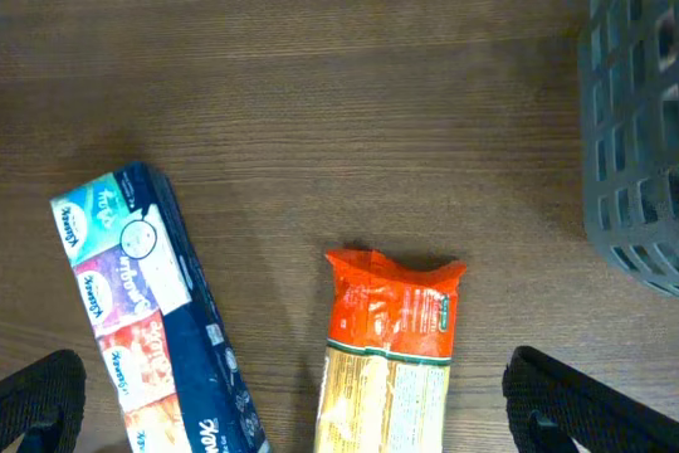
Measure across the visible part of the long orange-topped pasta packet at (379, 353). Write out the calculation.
Physical size ≈ 8.1 cm
Edge pixels: (327, 350), (450, 358)
Size in pixels = √((450 - 327)² + (358 - 350)²) = 123 px
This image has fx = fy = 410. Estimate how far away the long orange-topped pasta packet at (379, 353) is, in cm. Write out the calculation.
Distance = focal length · physical size / size in pixels = 410 · 8.1 / 123 = 27.0 cm
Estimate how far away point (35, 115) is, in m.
0.377
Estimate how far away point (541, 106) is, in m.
0.302
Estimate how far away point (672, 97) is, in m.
0.172
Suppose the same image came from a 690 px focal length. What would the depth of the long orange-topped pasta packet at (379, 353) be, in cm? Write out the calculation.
Distance = focal length · physical size / size in pixels = 690 · 8.1 / 123 = 45.4 cm
